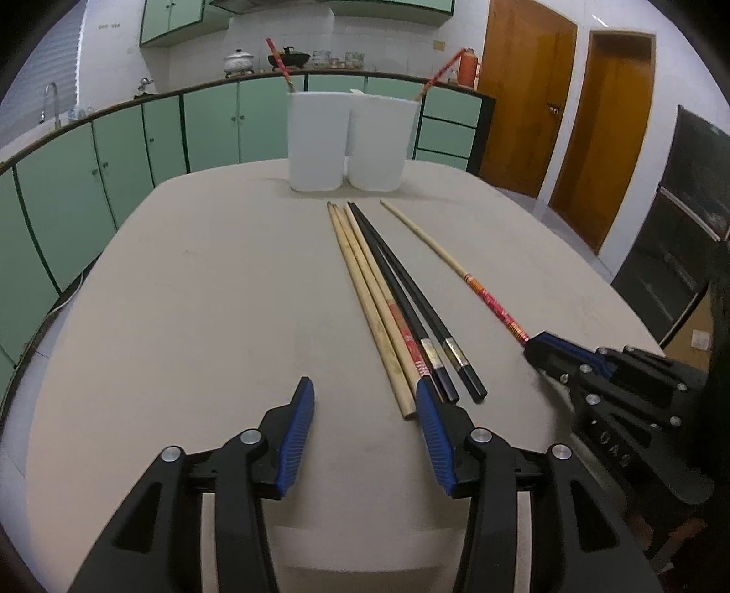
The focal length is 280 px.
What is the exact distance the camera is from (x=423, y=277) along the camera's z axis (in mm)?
206

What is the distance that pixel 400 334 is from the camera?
6.12 inches

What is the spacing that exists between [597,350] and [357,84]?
1816 millimetres

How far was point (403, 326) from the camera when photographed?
0.529ft

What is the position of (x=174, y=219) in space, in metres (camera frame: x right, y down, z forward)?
(-0.211, -0.101, 0.247)

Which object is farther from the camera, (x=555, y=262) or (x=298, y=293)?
(x=555, y=262)

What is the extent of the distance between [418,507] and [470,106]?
6.396 feet

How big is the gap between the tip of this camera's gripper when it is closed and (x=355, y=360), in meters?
0.019

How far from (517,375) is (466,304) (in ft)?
0.205

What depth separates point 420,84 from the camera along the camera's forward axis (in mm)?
1258

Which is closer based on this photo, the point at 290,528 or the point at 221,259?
the point at 290,528

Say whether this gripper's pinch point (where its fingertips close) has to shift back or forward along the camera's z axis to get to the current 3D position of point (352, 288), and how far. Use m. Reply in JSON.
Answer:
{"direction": "forward", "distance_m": 0.057}

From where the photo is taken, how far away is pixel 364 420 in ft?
0.403

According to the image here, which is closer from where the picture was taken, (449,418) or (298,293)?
(449,418)

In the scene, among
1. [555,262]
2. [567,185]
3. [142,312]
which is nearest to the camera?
[142,312]

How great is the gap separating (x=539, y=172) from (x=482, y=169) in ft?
2.023

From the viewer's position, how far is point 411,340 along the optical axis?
15.4 centimetres

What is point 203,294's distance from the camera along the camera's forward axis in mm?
169

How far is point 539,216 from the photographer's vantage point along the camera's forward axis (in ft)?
6.067

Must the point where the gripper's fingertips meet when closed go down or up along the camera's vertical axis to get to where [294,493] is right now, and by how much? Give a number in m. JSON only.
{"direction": "down", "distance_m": 0.040}

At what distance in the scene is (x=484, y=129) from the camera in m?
1.424

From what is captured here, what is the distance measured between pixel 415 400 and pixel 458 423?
4.1 cm

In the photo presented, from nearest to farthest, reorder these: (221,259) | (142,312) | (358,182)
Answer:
(142,312)
(221,259)
(358,182)

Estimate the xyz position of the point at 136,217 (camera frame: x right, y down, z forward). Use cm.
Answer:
(-29.0, -11.8, 25.3)

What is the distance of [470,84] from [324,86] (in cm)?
98.3

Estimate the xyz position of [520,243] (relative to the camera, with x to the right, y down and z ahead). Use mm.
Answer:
(176, -76, 275)

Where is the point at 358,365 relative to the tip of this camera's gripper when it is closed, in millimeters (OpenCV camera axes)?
(-3, -6, 14)
